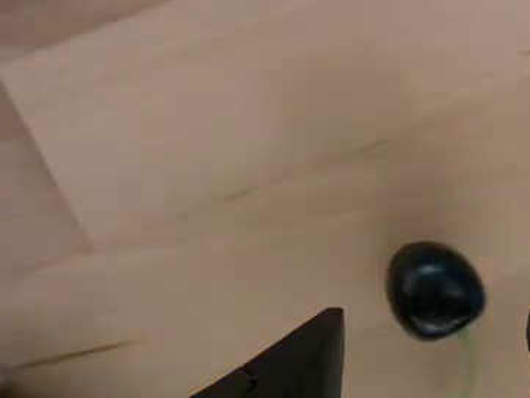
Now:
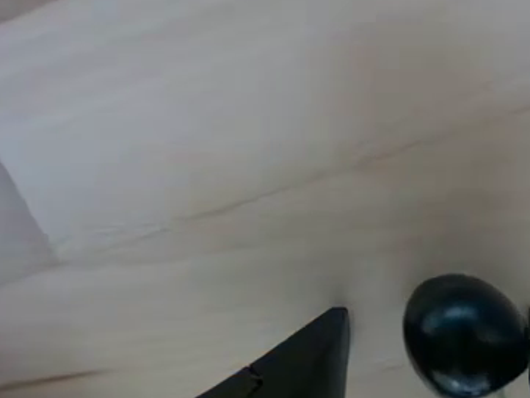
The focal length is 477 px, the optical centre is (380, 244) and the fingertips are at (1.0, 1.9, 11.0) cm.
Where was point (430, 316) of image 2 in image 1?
[408, 274]
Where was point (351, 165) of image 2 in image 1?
[330, 161]
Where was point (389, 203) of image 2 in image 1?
[362, 190]
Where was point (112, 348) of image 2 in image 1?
[134, 323]
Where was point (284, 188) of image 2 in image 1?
[275, 181]
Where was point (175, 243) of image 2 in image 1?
[187, 229]
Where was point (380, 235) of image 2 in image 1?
[355, 215]
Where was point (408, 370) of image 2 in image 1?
[391, 323]
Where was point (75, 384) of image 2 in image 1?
[96, 358]
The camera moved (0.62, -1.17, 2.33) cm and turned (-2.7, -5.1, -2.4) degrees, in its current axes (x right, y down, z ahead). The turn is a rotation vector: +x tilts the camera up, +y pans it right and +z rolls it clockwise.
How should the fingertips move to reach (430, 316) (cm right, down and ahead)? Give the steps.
Match in image 1: (408, 274)
Lens distortion: small
Without the rotation = (408, 274) rotated by (2.7, 5.1, 2.4) degrees = (450, 254)
Parallax in y = 254 - 316 = -62 px
Pixels from centre = 254 - 244 = 10 px
Depth = (focal length × move down - pixels from centre × move ahead) / parallax = (477 × (-1.17) - 10 × 2.33) / (-62) = (-558.09 - 23.3) / (-62) = -581.39 / (-62) = 9.4 cm
Right of the camera = (x - centre x) × depth / focal length = (430 - 380) × 9.4 / 477 = 1.0 cm
Down from the camera = (y - centre y) × depth / focal length = (316 - 244) × 9.4 / 477 = 1.4 cm
Offset = (right, down, depth) - fingertips = (1.0, 1.4, 9.4) - (1.0, 1.9, 11.0) = (0.0, -0.5, -1.6) cm
If I closed now, would that point be between the fingertips? yes
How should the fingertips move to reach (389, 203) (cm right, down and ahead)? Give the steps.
Match in image 1: (362, 190)
Lens distortion: small
Without the rotation = (362, 190) rotated by (2.7, 5.1, 2.4) degrees = (407, 167)
Parallax in y = 167 - 203 = -36 px
Pixels from centre = 167 - 244 = -77 px
Depth = (focal length × move down - pixels from centre × move ahead) / parallax = (477 × (-1.17) - (-77) × 2.33) / (-36) = (-558.09 - (-179.41)) / (-36) = -378.68 / (-36) = 10.5 cm
Right of the camera = (x - centre x) × depth / focal length = (389 - 380) × 10.5 / 477 = 0.2 cm
Down from the camera = (y - centre y) × depth / focal length = (203 - 244) × 10.5 / 477 = -0.9 cm
Offset = (right, down, depth) - fingertips = (0.2, -0.9, 10.5) - (1.0, 1.9, 11.0) = (-0.8, -2.8, -0.5) cm
If I closed now, would that point be between the fingertips? no
